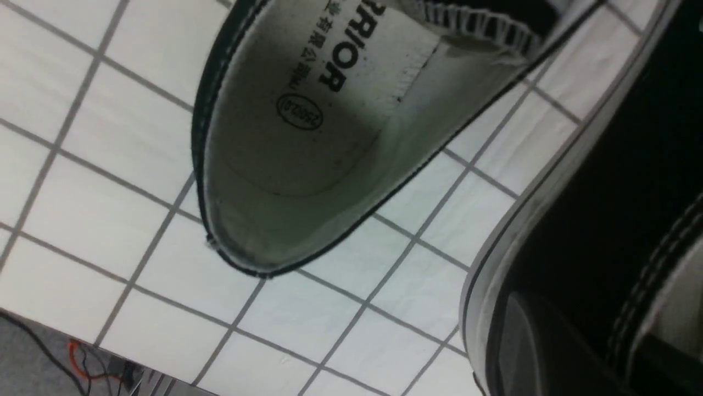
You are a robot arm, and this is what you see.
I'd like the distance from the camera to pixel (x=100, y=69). 18.1 cm
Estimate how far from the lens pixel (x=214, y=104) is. 12.3 cm
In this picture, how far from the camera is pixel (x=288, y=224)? 16.1 cm
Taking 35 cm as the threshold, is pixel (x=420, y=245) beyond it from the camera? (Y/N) N
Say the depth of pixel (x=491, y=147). 21.1 cm
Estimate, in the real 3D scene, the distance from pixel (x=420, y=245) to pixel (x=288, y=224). 8.4 cm
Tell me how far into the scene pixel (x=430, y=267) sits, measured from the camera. 23.1 cm
